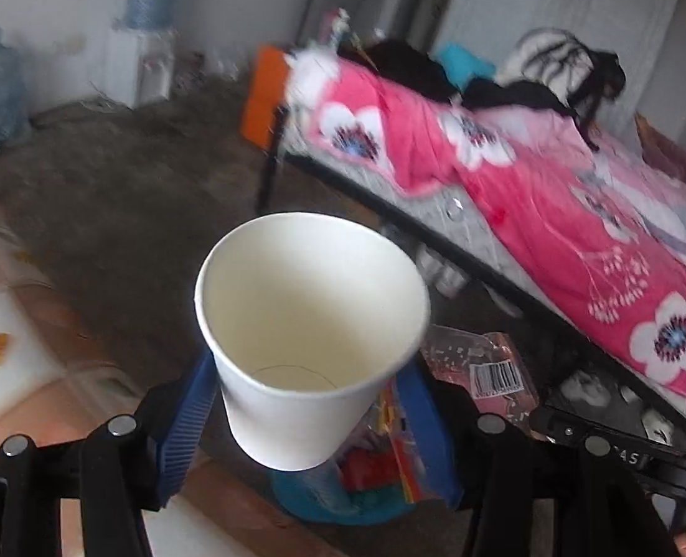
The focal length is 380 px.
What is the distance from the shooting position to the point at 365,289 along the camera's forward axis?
0.436ft

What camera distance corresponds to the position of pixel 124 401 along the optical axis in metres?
0.21

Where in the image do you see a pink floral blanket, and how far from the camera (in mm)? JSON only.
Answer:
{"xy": [524, 185], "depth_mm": 734}

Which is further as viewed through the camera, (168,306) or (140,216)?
(140,216)

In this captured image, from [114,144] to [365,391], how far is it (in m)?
1.55

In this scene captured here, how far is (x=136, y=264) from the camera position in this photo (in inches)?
34.89

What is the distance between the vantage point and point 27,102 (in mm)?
1131

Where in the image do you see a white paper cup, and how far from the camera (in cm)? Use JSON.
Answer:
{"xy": [312, 335], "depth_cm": 15.1}

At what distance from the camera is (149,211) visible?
3.417ft

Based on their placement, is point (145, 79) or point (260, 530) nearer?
point (260, 530)

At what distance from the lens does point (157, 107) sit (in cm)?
155.6

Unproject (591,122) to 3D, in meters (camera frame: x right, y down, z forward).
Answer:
(1.100, -0.651, 1.303)

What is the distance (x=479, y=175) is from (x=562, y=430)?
640 mm

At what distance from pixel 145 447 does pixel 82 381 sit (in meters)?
0.19

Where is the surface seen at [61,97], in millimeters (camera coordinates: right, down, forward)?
(-1315, -851, 1294)

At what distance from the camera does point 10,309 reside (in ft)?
0.66

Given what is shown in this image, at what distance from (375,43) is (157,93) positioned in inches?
46.77

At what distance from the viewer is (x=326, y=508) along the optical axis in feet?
1.71

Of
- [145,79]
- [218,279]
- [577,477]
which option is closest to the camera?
[577,477]
